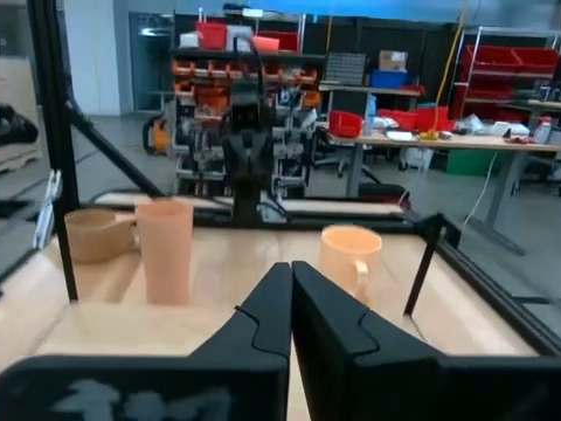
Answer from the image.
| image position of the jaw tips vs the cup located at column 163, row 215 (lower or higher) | Lower. |
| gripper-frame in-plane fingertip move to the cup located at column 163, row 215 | Left 0.13 metres and down 0.13 metres. |
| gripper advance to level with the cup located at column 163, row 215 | 0.39 metres. |
